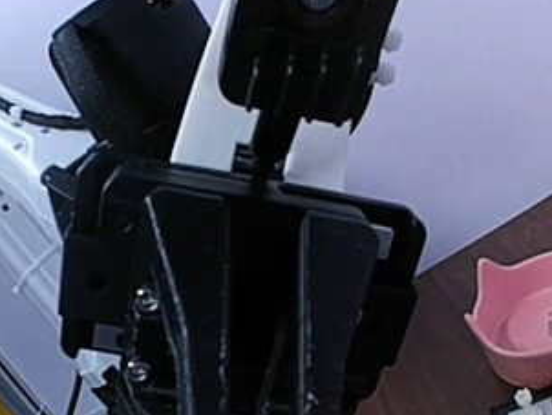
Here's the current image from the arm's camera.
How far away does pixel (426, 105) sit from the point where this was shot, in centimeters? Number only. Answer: 66.9
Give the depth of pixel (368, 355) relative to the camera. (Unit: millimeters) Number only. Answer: 188
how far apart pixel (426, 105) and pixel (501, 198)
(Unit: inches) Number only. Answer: 5.9
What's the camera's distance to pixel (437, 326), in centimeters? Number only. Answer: 56.8
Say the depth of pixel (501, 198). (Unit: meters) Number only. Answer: 0.710
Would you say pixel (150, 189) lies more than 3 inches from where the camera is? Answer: yes
